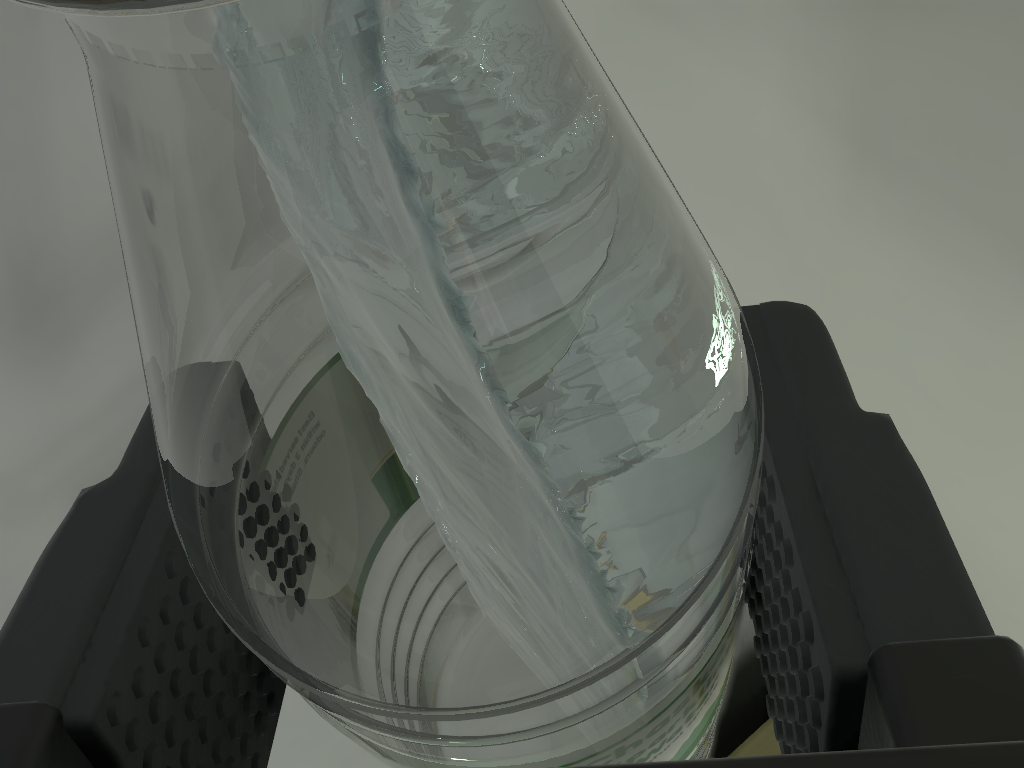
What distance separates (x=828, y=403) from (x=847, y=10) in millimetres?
124

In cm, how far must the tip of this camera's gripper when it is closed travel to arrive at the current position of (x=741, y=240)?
17.0

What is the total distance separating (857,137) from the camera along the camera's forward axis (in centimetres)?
21.1

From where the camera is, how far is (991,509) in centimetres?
25.8

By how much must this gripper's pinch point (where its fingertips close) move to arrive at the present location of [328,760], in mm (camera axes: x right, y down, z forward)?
(-143, 288, 626)

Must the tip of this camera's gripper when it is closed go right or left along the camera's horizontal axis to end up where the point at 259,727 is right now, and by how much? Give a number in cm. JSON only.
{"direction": "left", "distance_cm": 2.9}

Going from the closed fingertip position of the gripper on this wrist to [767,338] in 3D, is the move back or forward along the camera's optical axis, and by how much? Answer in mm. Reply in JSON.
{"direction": "back", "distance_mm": 21}

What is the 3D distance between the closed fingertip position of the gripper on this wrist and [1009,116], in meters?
0.116

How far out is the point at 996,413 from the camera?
0.231m

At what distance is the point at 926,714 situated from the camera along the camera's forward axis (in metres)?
0.070

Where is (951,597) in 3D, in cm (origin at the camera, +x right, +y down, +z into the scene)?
(3.6, 1.7, 7.8)

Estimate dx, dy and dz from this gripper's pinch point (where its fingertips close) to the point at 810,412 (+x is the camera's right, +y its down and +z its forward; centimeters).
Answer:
(3.2, -0.5, -3.3)

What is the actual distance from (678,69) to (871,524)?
192 millimetres

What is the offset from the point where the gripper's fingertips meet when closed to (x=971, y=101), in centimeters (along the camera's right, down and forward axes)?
(8.7, -6.1, 4.8)

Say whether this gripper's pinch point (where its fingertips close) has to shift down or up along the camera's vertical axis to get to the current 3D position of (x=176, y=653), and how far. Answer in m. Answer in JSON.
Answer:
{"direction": "down", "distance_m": 0.019}

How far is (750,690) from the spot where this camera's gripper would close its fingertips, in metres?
1.528

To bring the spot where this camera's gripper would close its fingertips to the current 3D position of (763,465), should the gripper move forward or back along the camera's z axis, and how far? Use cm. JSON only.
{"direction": "back", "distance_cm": 3.1}

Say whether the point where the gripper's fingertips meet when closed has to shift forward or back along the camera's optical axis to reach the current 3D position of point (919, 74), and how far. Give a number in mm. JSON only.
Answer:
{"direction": "forward", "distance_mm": 55}

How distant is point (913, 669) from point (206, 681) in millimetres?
71

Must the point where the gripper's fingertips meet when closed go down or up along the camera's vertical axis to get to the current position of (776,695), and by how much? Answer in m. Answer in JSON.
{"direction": "down", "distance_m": 0.026}
